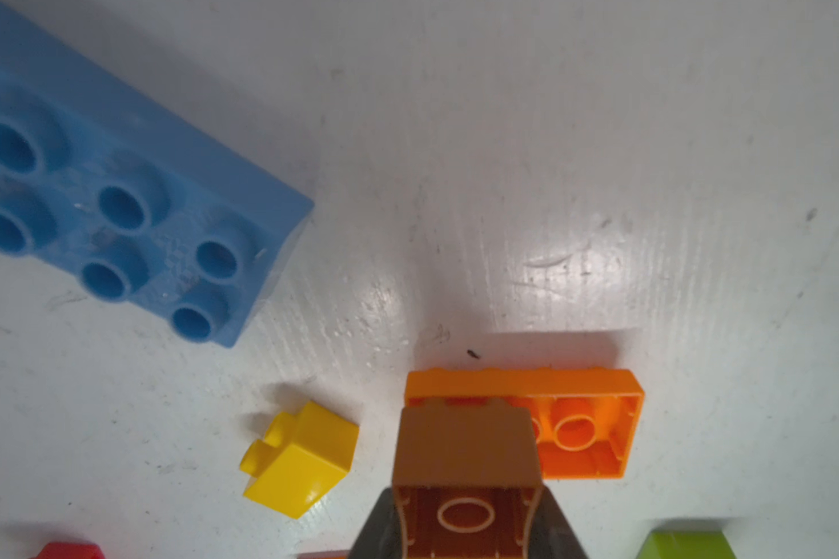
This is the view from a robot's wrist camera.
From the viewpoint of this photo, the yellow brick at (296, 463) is 11.2 centimetres away.
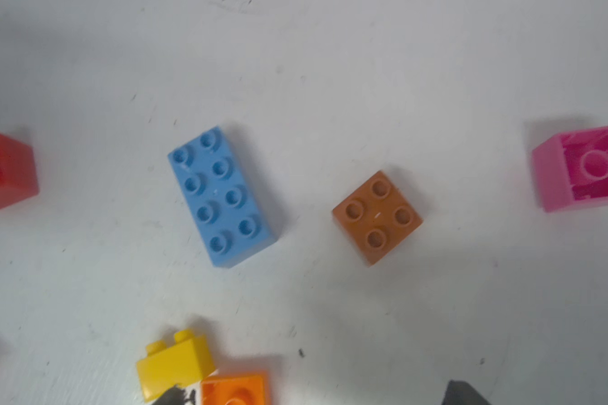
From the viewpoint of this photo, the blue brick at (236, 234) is 15.2 centimetres away.
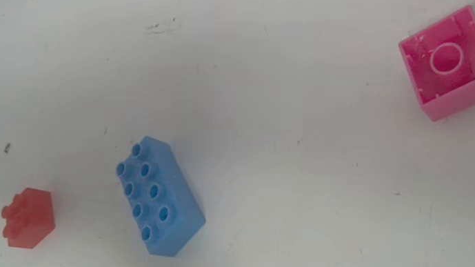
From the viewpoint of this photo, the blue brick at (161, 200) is 26.2 centimetres away.
